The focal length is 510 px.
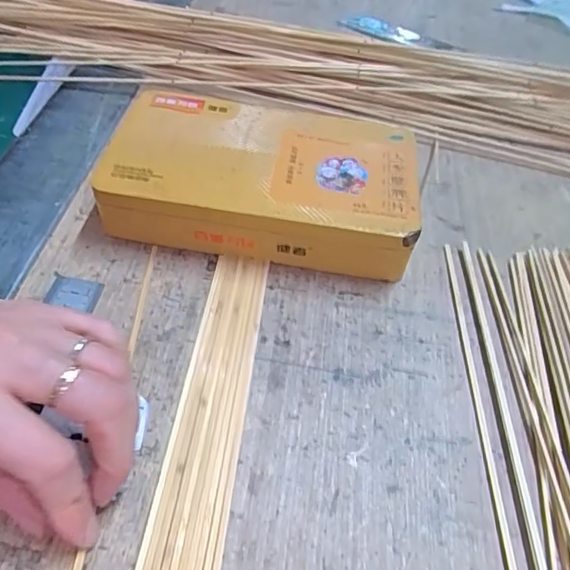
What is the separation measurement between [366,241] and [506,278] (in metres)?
0.097

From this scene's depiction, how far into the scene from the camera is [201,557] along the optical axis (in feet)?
0.656

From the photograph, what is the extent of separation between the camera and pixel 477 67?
0.408 metres

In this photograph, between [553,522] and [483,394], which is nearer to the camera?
[553,522]

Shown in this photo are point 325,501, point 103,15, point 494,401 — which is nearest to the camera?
point 325,501

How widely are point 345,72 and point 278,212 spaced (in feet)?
0.640

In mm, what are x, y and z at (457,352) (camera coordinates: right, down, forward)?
(92, 36, 270)

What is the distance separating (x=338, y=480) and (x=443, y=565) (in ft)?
0.172

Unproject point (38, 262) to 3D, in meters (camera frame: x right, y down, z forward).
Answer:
(-0.141, -0.013, 0.289)

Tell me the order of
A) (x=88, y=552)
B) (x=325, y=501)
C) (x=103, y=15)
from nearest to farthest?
1. (x=88, y=552)
2. (x=325, y=501)
3. (x=103, y=15)

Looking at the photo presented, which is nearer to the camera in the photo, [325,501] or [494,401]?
[325,501]

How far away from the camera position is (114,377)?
19.9 centimetres

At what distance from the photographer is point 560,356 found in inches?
10.47

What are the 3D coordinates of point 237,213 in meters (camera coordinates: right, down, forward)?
(-0.026, -0.039, 0.273)

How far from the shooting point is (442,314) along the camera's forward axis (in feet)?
0.935

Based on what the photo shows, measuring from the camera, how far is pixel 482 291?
0.980ft

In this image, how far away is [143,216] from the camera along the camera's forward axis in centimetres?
28.5

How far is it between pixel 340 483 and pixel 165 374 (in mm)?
99

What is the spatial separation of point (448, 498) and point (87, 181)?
0.278 m

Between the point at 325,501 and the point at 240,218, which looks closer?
the point at 325,501

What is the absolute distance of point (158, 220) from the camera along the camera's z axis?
0.935 feet

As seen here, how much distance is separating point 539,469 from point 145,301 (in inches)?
8.40

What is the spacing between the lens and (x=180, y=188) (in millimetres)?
281
